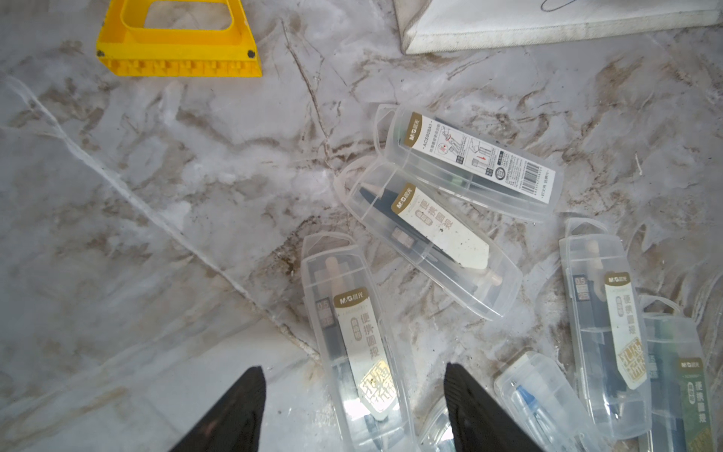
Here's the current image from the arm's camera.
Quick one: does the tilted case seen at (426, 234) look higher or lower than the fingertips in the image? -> Higher
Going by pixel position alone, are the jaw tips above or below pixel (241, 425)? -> Above
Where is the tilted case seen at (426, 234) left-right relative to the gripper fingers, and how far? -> 4.6 centimeters to the right
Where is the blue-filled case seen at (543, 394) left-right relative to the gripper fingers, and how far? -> 13.2 centimeters to the right
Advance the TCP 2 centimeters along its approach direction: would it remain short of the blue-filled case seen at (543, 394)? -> Yes
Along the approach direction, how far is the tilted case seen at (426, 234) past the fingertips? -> ~8.9 centimeters
